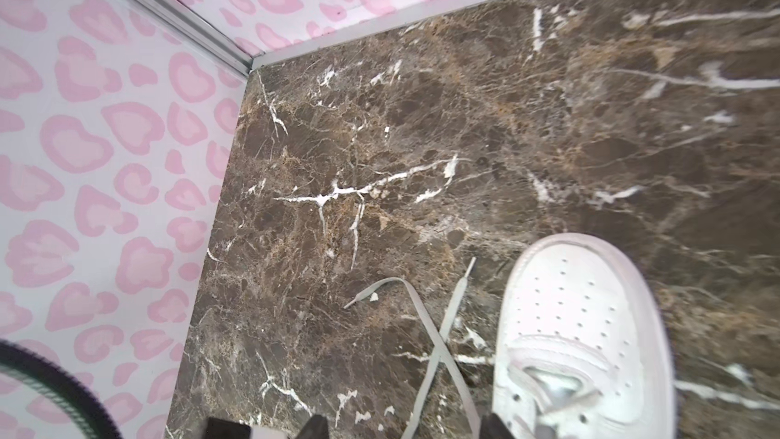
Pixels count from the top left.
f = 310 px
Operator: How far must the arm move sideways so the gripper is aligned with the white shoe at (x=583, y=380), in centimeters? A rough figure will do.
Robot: The left/right displacement of the white shoe at (x=583, y=380) relative to the tool tip is 9 cm right.
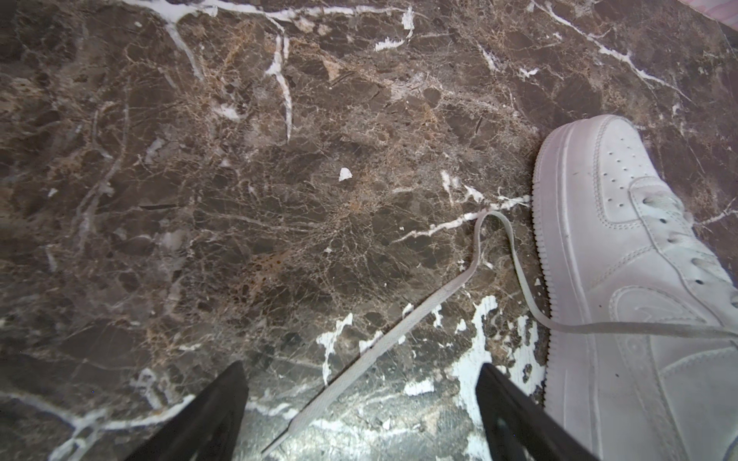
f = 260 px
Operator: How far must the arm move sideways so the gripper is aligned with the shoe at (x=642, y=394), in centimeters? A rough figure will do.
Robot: The left/right displacement of the shoe at (x=642, y=394) relative to the tool tip is 17 cm right.
